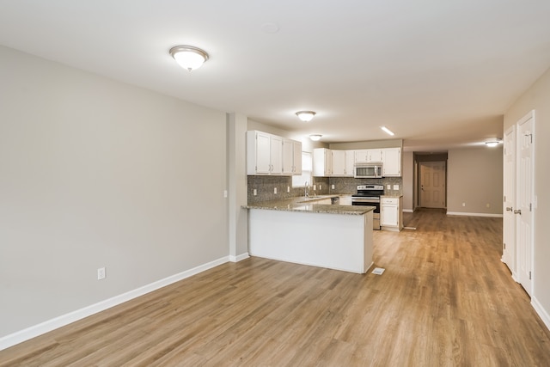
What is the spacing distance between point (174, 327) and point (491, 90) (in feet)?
14.4

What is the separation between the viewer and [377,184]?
8.18 metres

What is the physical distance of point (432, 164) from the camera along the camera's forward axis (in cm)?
1277

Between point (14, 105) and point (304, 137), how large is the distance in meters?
5.69

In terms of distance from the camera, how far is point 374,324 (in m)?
2.77

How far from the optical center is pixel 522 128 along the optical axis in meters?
3.68

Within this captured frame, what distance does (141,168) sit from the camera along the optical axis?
3463mm

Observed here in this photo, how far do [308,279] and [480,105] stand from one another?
3507 millimetres

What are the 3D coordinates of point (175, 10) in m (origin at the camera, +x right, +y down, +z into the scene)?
(-0.64, -1.11, 1.88)

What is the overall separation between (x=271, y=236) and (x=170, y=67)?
10.3 feet

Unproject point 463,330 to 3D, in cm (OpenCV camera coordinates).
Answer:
(172, 134, 265)

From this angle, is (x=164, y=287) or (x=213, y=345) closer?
(x=213, y=345)

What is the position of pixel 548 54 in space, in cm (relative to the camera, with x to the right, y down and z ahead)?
(235, -111, 251)

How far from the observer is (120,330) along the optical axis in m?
2.68

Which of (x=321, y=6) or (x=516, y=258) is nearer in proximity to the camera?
(x=321, y=6)

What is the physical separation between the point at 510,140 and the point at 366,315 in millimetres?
3471

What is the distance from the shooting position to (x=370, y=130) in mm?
6324

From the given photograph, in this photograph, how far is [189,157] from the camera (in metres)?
4.11

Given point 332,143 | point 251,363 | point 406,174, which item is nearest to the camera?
point 251,363

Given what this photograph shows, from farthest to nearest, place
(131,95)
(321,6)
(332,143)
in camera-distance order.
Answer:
(332,143), (131,95), (321,6)

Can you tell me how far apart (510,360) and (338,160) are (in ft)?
20.7

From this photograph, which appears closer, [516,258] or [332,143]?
[516,258]

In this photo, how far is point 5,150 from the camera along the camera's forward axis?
7.89ft
